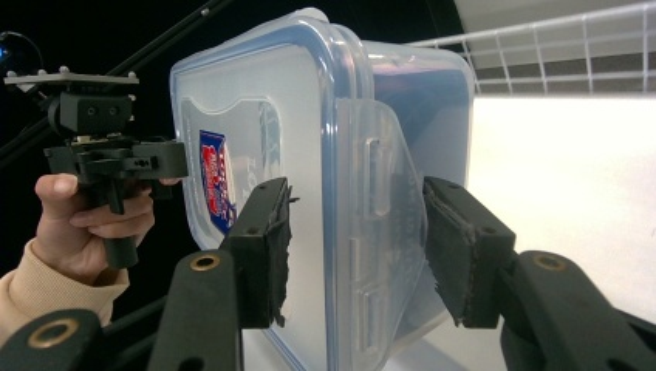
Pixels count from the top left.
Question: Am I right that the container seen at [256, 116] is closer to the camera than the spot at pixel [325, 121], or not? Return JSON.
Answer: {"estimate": false}

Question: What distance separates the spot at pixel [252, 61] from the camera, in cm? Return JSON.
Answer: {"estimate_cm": 12.9}

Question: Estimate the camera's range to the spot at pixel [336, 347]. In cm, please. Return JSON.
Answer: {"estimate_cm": 9.3}

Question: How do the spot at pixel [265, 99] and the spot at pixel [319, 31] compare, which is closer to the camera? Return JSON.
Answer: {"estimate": "spot at pixel [319, 31]"}

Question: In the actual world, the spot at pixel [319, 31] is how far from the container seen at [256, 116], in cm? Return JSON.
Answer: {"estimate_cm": 6.5}

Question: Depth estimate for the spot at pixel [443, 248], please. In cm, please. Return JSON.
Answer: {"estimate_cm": 8.4}

